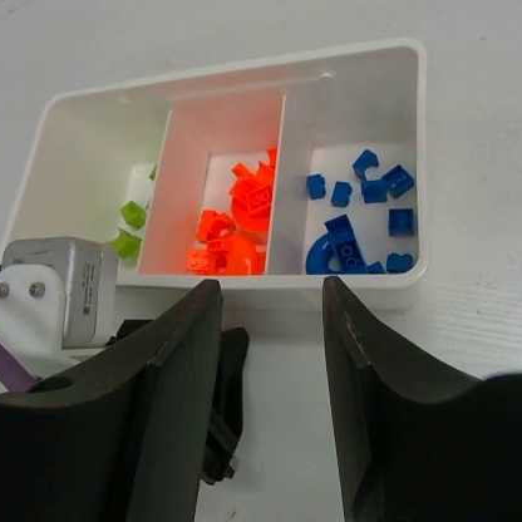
how far forward must the claw go to be level with the dark blue lego located at column 315, row 182 Answer: Around 16.6 cm.
Would you say the tiny blue brick located at column 340, row 198 is less than 9.3 cm from the gripper's fingertips? Return a boolean. Answer: False
The gripper must shift which way to line up with the dark blue lego located at column 315, row 182, left or right? Answer: Right.
